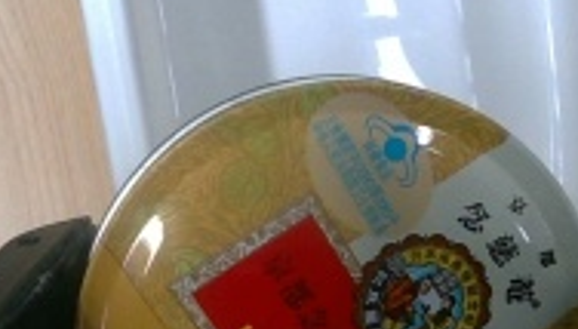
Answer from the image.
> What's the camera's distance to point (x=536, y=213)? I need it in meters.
around 0.083 meters
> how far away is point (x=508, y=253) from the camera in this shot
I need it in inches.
around 3.3 inches
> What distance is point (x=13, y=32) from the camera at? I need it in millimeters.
around 239 millimeters
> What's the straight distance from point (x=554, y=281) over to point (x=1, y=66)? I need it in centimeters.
around 21.1 centimeters
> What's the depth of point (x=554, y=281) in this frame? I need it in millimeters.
around 84 millimeters
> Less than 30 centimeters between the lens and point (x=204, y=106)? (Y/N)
Y
